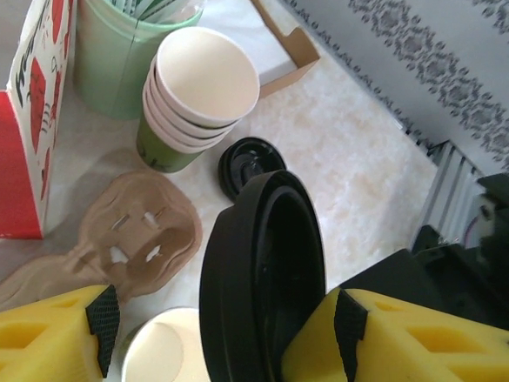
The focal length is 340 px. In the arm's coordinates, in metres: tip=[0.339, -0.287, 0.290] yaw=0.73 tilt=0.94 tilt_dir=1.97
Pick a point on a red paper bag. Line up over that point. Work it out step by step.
Red paper bag: pixel (5, 128)
Going straight down, the gripper lands at: (107, 321)
Gap right in the image ~ -0.070 m
Gap up in the image ~ 0.056 m
Image right, in the arm's axes = (cos(yaw), sin(yaw)) = (cos(0.73), sin(0.73)) = (0.745, 0.667)
Image up, in the arm's axes = (-sin(yaw), cos(yaw)) = (-0.667, 0.745)
Move = gap right * image right + gap up * image up = -0.070 * (0.745, 0.667) + 0.056 * (-0.667, 0.745) = (-0.090, -0.005) m
New position = tip + move = (0.339, -0.287) + (-0.090, -0.005) = (0.249, -0.292) m
Distance to move = sqrt((-0.090)**2 + (-0.005)**2) = 0.090 m
Lined up to begin with (within 0.02 m)? 0.090 >= 0.02, so no
